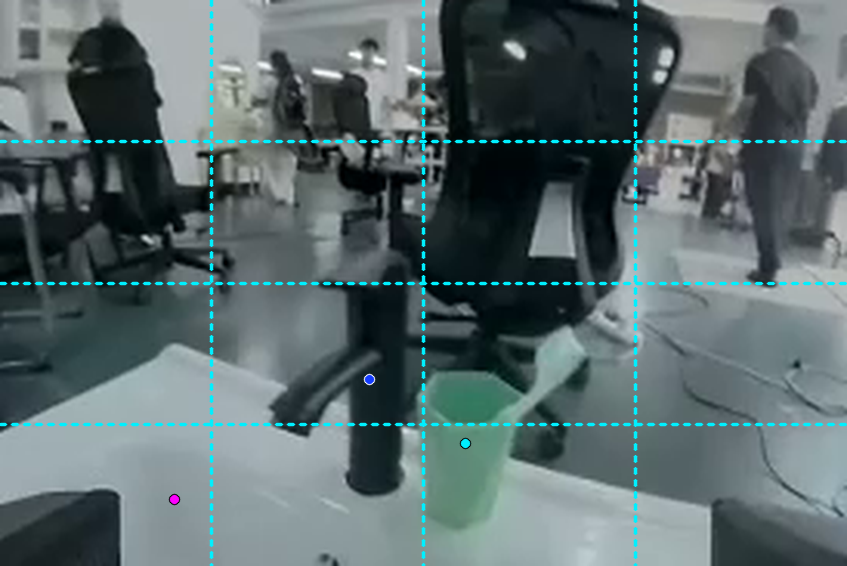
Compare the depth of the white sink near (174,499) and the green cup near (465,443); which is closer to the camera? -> Comparing the white sink near (174,499) and the green cup near (465,443), the smaller distance from the camera belongs to the green cup.
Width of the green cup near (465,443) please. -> For the green cup near (465,443), the width is 2.2 inches.
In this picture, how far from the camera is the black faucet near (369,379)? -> From the lens, the black faucet near (369,379) is about 12.0 inches away.
